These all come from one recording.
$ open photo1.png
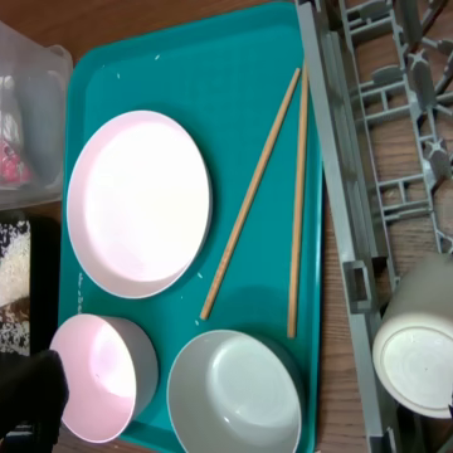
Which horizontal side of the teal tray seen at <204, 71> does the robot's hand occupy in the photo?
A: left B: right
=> B
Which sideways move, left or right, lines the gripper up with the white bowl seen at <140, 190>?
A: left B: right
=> A
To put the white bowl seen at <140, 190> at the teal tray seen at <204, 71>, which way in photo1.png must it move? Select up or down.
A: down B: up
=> B
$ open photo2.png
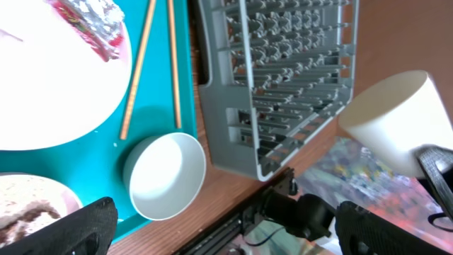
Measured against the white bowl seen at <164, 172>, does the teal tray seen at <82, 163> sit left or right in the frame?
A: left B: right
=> A
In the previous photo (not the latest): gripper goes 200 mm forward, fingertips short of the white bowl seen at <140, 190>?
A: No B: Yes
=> B
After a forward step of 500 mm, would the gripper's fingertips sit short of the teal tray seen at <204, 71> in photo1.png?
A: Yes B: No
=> B
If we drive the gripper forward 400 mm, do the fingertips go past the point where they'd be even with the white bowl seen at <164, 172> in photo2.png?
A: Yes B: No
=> A
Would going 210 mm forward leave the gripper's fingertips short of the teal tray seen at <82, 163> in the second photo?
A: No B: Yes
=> A
